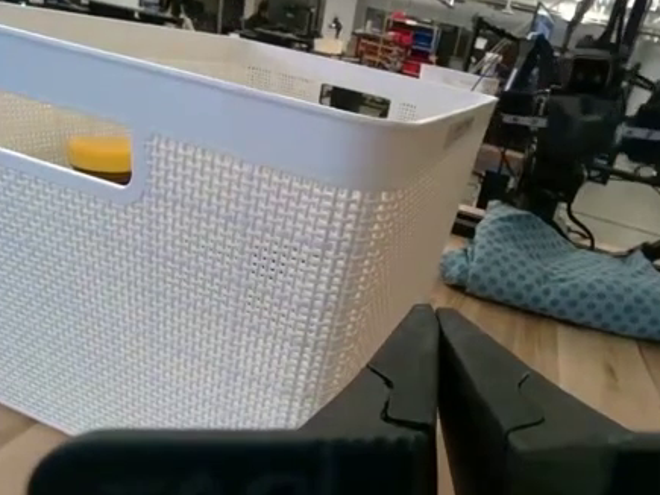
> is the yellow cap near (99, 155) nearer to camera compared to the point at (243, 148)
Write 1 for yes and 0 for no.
0
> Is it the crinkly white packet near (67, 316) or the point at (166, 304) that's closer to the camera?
Crinkly white packet not found
